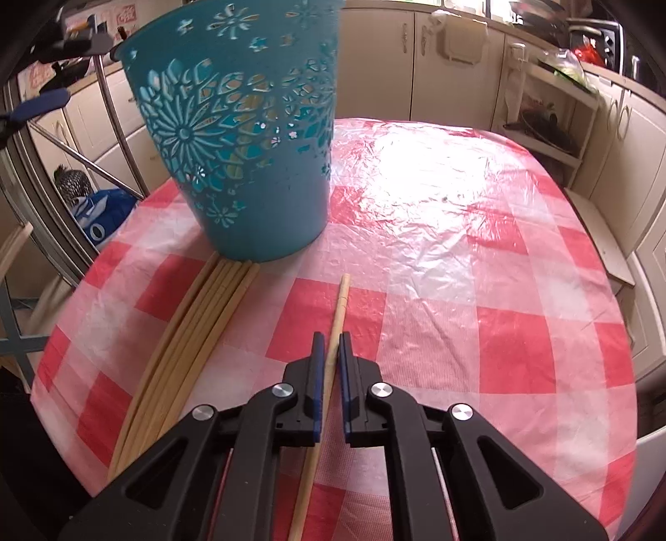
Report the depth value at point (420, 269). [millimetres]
The camera is 158 mm from point (420, 269).
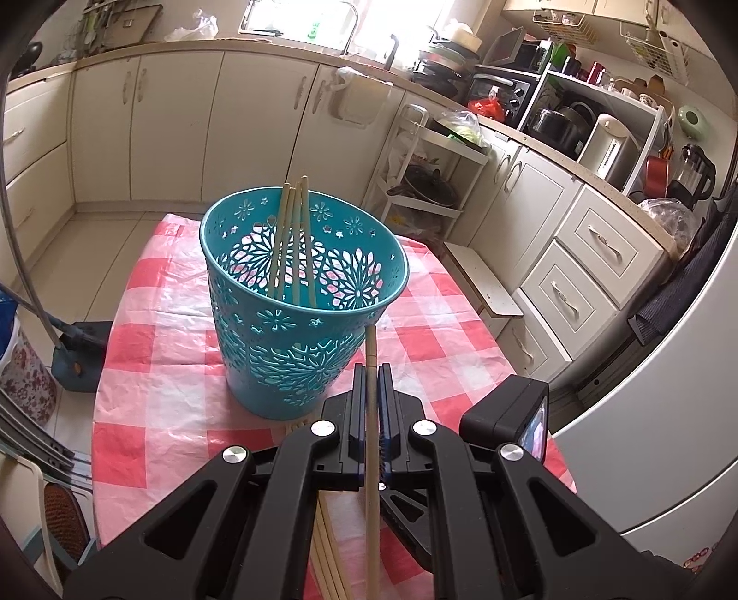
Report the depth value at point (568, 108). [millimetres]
The camera is 806 mm from point (568, 108).
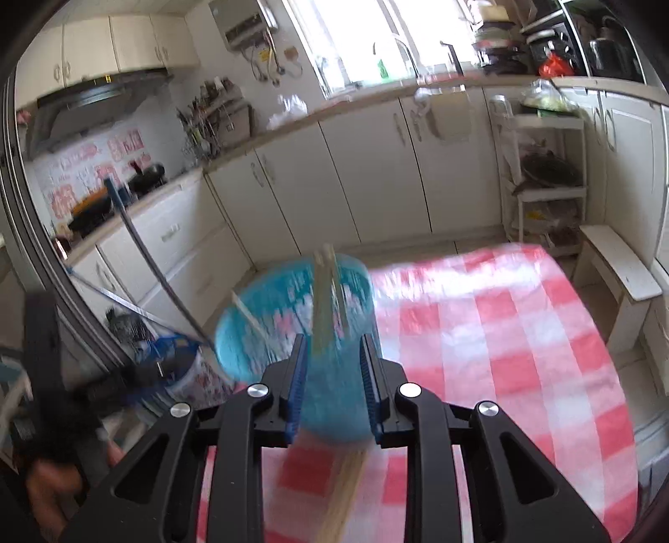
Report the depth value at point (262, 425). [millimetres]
The camera is 64 mm from point (262, 425).
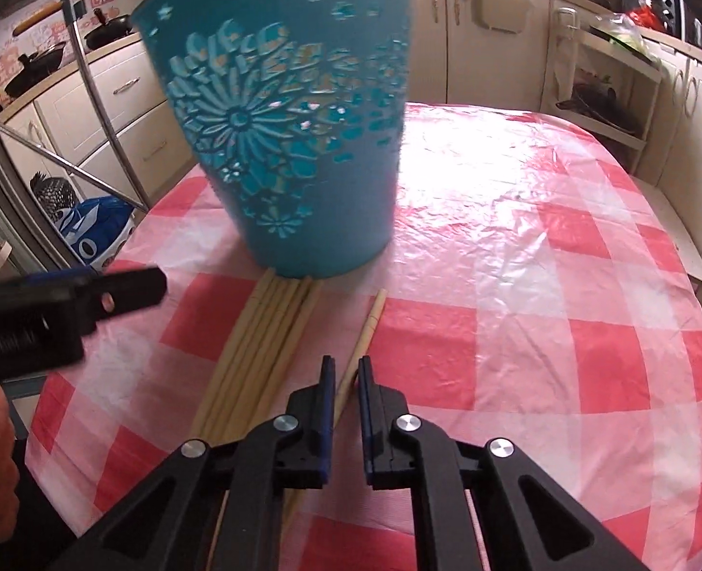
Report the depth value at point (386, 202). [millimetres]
The camera is 150 mm from point (386, 202).
